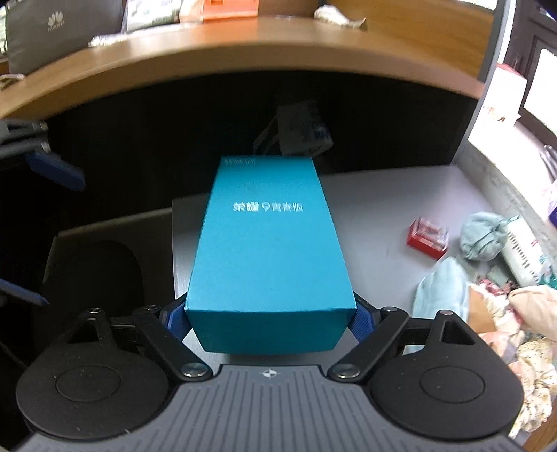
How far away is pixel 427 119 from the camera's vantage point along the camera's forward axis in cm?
30.9

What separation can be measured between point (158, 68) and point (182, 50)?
0.95 inches

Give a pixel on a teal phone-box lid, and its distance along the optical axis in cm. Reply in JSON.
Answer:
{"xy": [272, 250], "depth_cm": 13.1}

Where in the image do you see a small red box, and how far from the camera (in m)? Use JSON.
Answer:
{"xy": [428, 238], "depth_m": 0.232}

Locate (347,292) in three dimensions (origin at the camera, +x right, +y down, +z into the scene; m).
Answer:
(0.034, 0.027, 0.113)

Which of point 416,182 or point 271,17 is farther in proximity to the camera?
point 271,17

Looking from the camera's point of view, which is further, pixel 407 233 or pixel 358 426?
pixel 407 233

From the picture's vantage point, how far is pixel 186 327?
0.108 metres

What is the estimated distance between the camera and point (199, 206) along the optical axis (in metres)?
0.273

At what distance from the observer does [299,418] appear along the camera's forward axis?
40 millimetres

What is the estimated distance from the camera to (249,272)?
120mm

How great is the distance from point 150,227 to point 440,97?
1061 millimetres

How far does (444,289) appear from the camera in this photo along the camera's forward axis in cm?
16.9

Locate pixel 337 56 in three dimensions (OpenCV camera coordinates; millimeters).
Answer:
(59, -163, 193)

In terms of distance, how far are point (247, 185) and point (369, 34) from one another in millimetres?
402

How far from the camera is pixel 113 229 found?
38.83 inches

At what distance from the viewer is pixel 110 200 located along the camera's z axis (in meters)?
0.886

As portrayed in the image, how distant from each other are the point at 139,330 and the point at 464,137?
473 mm

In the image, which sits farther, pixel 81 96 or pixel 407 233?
pixel 407 233
